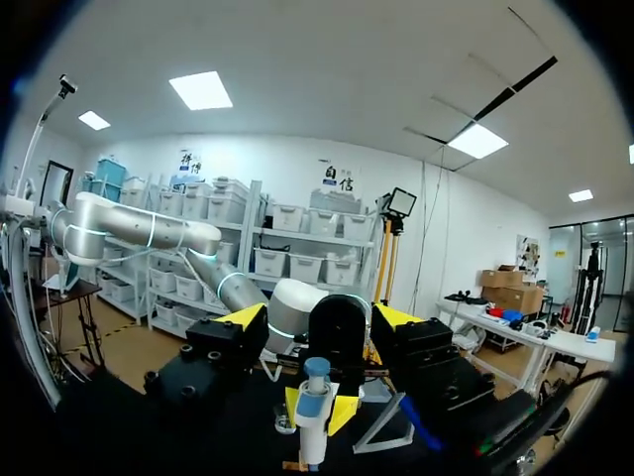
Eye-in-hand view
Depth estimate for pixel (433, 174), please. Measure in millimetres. Approximately 2603 mm.
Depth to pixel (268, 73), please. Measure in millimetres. Maybe 1367 mm.
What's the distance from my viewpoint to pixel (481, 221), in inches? Approximately 104.1 in.
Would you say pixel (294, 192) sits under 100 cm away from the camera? no
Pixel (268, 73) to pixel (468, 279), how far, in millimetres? 3588 mm
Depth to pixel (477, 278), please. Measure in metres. I'd say 2.573 m.
